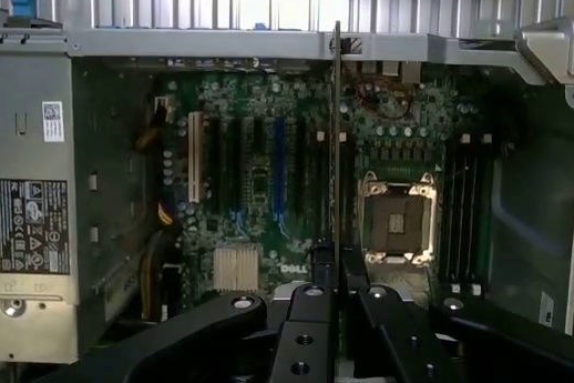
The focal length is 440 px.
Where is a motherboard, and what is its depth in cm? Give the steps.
Position in the image: (246, 173)
Edge pixels: (161, 189), (448, 177)
Apparent span = √((448 - 161)² + (189 - 177)²) = 287 px
Actual span ≈ 28.1 cm
Distance from the camera = focal length × actual span / apparent span = 440 × 28.1 / 287 = 43.1 cm
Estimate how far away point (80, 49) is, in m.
0.268
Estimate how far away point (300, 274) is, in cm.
43.6
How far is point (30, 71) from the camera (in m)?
0.273
